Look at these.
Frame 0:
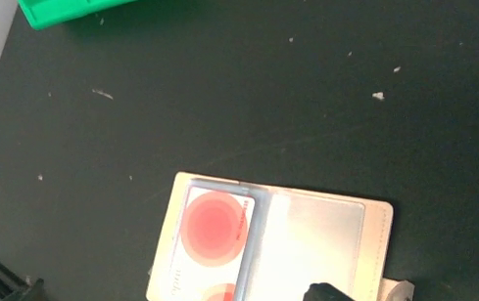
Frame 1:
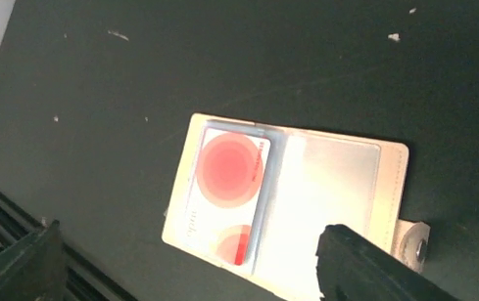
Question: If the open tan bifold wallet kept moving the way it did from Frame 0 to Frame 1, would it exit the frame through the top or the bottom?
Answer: The top

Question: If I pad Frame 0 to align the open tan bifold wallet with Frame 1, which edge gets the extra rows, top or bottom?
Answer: Bottom

